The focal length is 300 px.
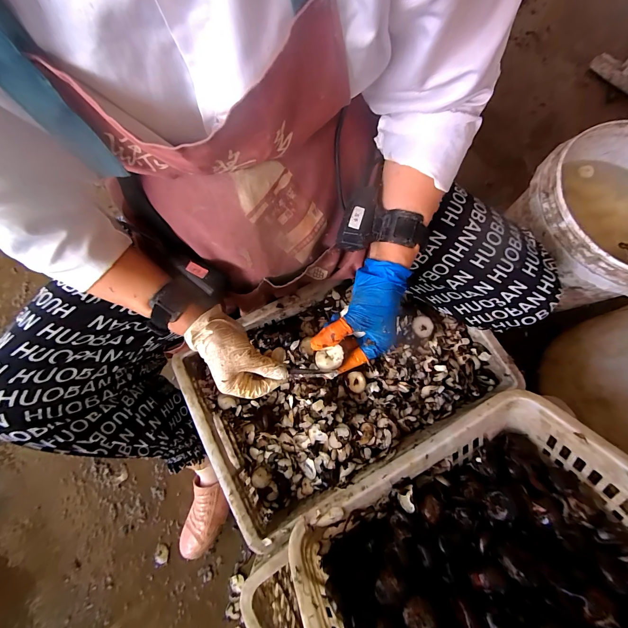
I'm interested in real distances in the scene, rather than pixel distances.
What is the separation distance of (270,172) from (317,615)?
431mm

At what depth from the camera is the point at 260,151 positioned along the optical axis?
0.231 metres

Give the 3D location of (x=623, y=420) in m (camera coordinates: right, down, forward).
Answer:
(0.512, 0.176, 0.494)

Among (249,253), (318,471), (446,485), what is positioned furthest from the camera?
(318,471)

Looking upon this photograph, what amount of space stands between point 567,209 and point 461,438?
1.316ft

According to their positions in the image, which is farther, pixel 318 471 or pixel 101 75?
pixel 318 471

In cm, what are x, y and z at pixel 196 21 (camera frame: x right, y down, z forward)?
(-6.3, -15.8, 16.1)

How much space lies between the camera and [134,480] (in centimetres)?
67.7

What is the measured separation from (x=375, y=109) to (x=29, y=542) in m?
1.042

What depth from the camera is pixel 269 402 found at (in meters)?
0.526

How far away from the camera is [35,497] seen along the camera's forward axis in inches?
26.30

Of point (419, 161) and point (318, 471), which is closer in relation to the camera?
point (419, 161)

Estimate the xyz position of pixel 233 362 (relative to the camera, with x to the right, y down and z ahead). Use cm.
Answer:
(-9.3, 5.6, 34.7)

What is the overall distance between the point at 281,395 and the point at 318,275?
0.704 ft

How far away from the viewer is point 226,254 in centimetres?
35.8

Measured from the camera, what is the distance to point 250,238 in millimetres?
340

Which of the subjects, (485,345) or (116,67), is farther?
(485,345)

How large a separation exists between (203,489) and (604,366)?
770 mm

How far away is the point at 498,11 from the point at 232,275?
0.337 m

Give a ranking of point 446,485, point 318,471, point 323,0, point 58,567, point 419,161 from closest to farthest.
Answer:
point 323,0 < point 419,161 < point 446,485 < point 318,471 < point 58,567

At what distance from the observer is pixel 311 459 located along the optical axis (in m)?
0.472

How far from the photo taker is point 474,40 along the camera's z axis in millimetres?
226

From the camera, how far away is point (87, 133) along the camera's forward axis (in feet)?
0.641
